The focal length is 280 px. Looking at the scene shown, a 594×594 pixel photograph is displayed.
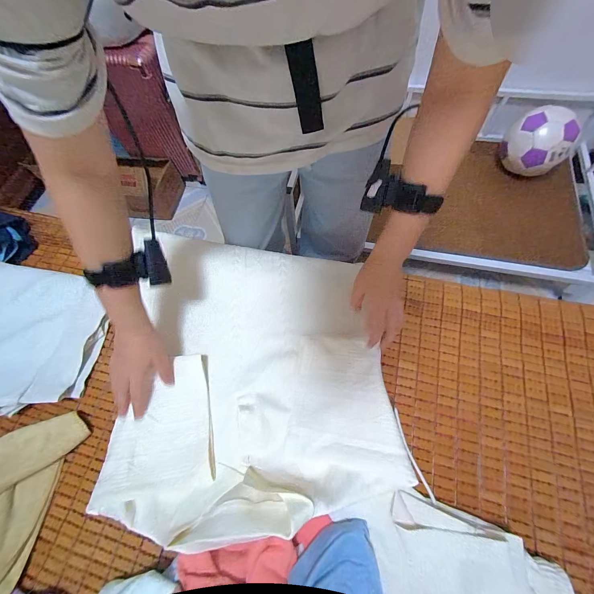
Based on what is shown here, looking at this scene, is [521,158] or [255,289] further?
[521,158]

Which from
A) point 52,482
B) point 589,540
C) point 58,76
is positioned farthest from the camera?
point 52,482

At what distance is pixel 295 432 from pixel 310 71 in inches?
19.01

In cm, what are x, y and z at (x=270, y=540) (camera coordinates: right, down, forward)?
(-3.4, 31.0, 35.0)

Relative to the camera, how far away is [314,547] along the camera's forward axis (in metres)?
0.348

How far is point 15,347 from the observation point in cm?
48.6

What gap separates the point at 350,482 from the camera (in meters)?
0.372

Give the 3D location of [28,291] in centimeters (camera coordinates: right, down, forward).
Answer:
(-52.9, -1.0, 54.2)

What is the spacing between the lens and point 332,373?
0.447 meters

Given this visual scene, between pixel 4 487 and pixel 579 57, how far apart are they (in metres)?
2.143

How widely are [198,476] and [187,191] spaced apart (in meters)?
1.247

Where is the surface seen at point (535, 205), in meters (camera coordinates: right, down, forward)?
(0.904, -0.347, 1.040)

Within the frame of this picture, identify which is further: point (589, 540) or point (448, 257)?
point (448, 257)

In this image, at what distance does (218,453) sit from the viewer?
419mm

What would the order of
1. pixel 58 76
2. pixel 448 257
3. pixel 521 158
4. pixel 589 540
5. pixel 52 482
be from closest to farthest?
pixel 58 76 → pixel 589 540 → pixel 52 482 → pixel 521 158 → pixel 448 257

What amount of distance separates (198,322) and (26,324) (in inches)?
12.81

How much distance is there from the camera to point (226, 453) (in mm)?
419

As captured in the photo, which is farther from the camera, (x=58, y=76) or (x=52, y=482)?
(x=52, y=482)

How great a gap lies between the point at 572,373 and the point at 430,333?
0.731ft

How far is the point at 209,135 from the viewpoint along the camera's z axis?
414 millimetres

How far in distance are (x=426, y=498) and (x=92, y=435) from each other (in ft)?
1.711

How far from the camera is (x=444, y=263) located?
1.163 m

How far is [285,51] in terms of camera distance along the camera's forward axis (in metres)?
0.312
